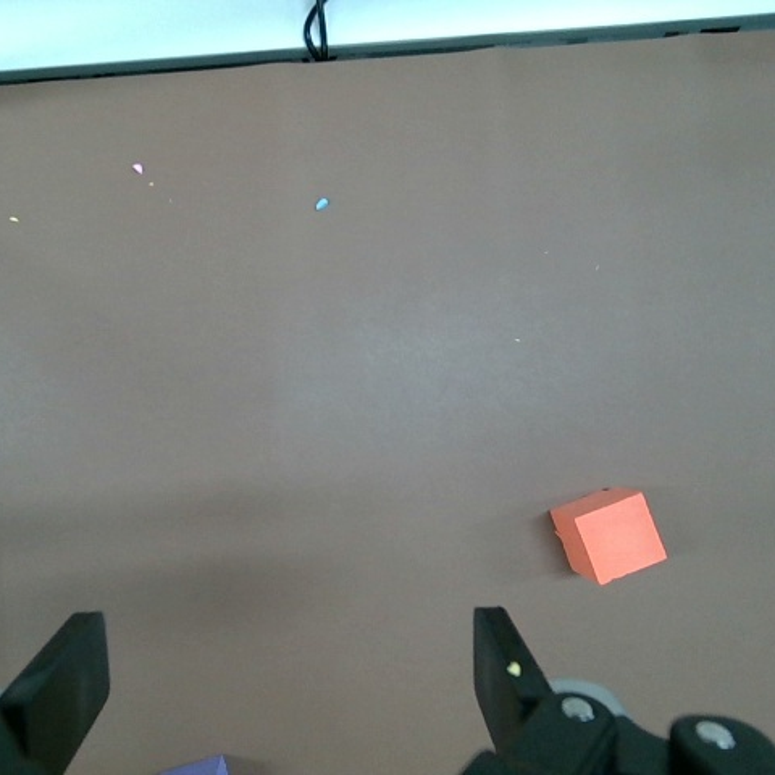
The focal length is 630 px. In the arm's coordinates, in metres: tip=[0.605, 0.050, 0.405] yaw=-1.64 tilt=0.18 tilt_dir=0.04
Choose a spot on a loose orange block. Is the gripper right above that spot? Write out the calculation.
Loose orange block: at (609, 535)
Where the gripper would land: (326, 481)
Gap right in the image ≈ 0.234 m
Gap up in the image ≈ -0.043 m
Image right, in the arm's axes = (cos(yaw), sin(yaw)) = (cos(-1.64), sin(-1.64)) = (-0.069, -0.998)
Image up, in the arm's axes = (-sin(yaw), cos(yaw)) = (0.998, -0.069)
Move = gap right · image right + gap up · image up = 0.234 · (-0.069, -0.998) + (-0.043) · (0.998, -0.069) = (-0.059, -0.231) m
Goal = tip + move = (0.605, 0.050) + (-0.059, -0.231) = (0.546, -0.181) m
Distance to move = √((-0.059)² + (-0.231)²) = 0.238 m
Lined up (within 0.02 m)? 0.238 ≥ 0.02, so no
